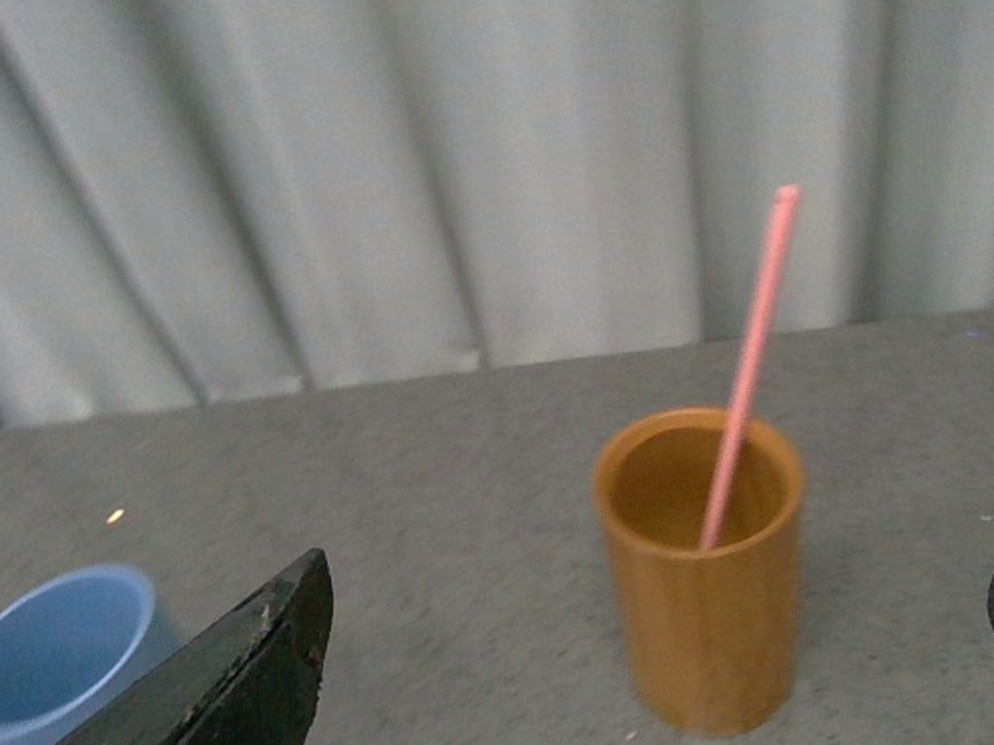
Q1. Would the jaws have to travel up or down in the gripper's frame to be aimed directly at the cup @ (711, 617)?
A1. down

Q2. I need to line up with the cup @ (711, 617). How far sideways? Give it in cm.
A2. right 4.1 cm

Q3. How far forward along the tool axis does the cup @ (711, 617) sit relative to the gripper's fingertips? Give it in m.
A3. 0.142 m

